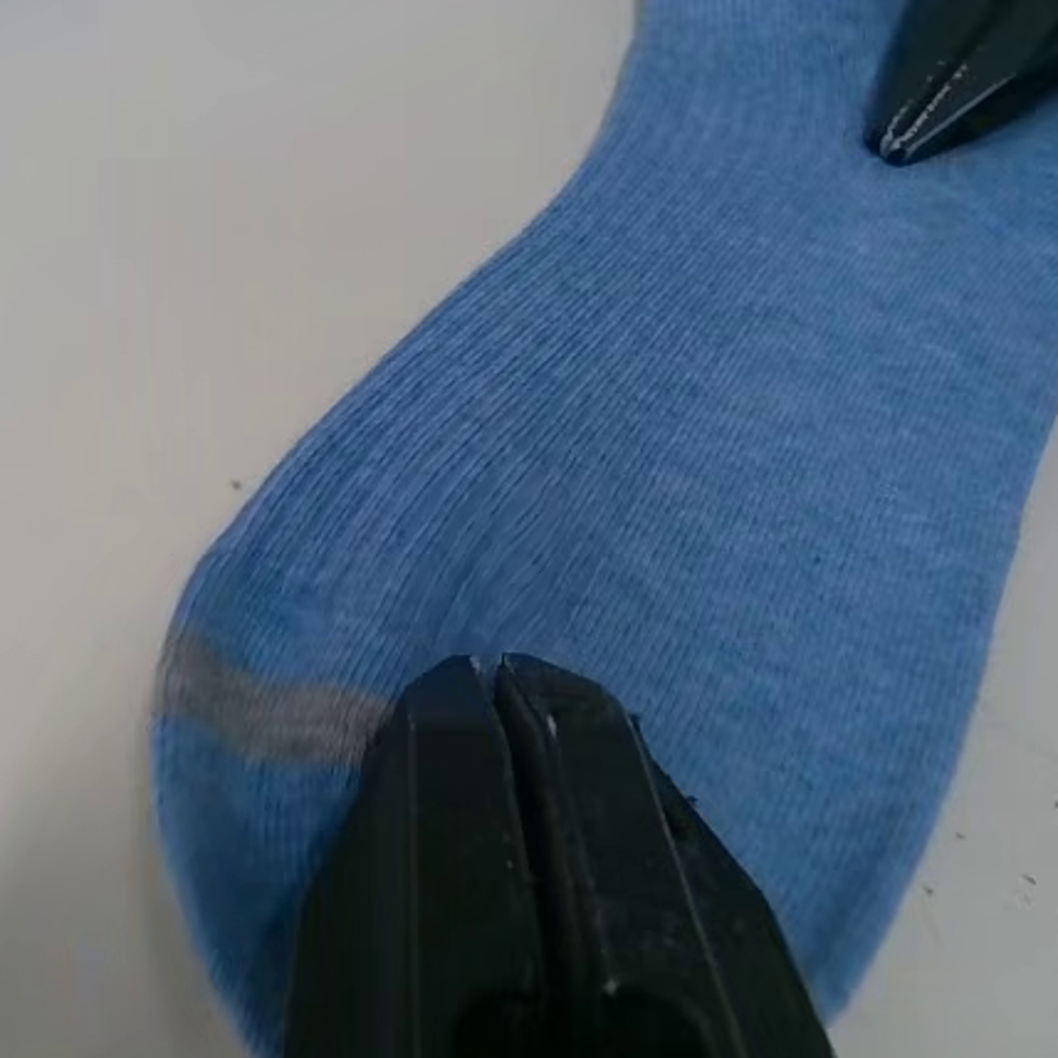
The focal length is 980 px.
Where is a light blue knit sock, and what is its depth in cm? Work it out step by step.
Location: (703, 456)
Endpoints: (338, 410), (974, 688)
Size in the image = sqrt((974 - 338)**2 + (688 - 410)**2) = 694 px
Actual size ~ 7.6 cm
Distance = focal length * actual size / size in the image = 980 * 7.6 / 694 = 10.7 cm
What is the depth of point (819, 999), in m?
0.088
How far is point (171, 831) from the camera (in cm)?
8.6
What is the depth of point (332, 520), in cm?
10.3
